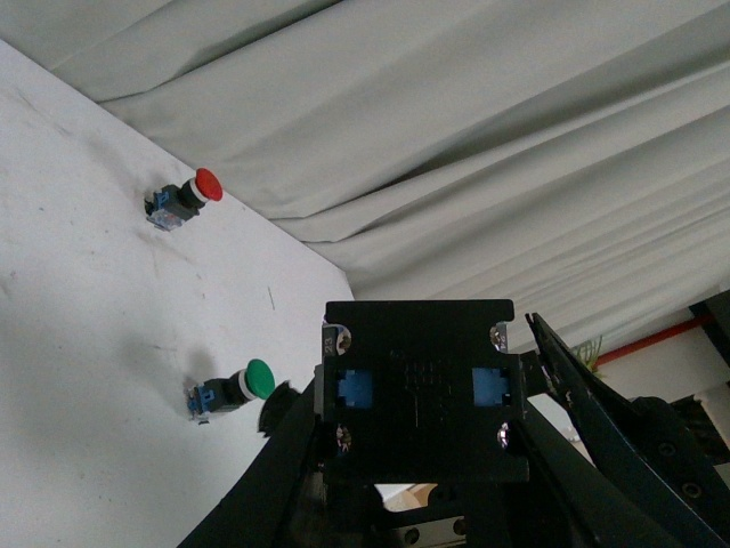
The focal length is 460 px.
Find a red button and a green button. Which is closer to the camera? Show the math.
Red button: pixel (207, 182), depth ≈ 46.9 cm
Green button: pixel (259, 377), depth ≈ 40.2 cm
Comparison: 40.2 < 46.9
Answer: green button
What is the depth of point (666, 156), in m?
0.841
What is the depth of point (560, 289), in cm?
129.6
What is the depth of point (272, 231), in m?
0.756
